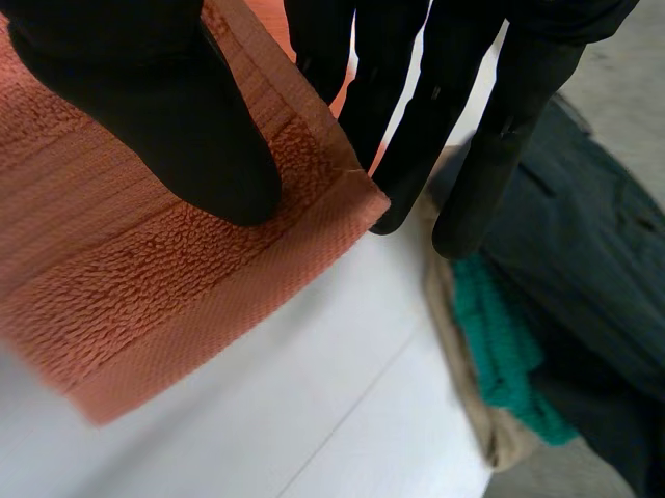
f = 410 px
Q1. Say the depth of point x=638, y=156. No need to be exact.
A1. 53 cm

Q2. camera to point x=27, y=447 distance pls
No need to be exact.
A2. 16 cm

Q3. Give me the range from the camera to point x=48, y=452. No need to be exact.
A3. 16 cm

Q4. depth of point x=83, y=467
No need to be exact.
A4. 17 cm

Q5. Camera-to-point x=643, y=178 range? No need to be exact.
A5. 54 cm

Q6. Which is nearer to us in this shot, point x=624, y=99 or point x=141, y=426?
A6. Point x=141, y=426

